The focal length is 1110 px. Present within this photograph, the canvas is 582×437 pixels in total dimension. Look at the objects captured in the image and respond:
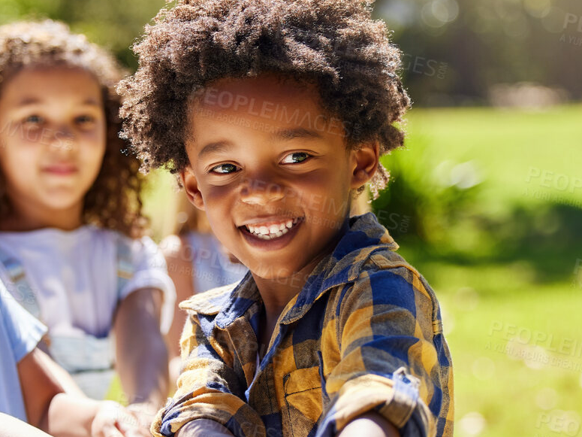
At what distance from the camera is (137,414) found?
2.54 meters

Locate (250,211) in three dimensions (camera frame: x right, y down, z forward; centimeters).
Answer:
(-7, -1, 179)

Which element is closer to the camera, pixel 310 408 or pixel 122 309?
pixel 310 408

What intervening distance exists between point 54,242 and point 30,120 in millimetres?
339

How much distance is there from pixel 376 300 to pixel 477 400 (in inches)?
218

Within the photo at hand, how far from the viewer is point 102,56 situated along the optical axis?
3282mm

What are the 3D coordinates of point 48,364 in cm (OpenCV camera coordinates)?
(-55, 33, 248)

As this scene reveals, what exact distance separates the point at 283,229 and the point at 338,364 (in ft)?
0.96

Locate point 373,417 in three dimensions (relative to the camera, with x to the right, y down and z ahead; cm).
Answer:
(11, 26, 147)

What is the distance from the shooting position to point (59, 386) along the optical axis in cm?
245

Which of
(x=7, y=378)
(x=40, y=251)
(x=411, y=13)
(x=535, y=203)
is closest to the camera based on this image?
(x=7, y=378)

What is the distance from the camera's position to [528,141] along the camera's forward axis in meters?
18.7

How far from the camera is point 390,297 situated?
168 centimetres

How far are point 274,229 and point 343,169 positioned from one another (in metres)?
0.16

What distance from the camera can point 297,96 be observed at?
1806 millimetres

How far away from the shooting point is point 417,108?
27.6 metres

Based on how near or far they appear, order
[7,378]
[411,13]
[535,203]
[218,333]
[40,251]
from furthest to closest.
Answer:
[411,13] > [535,203] > [40,251] > [7,378] > [218,333]

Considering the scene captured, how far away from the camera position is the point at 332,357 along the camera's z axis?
5.74ft

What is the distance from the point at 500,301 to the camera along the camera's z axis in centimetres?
960

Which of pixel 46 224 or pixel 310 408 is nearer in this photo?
pixel 310 408

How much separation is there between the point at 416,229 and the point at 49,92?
30.7ft

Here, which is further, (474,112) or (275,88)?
(474,112)

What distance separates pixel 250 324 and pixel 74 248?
4.24ft
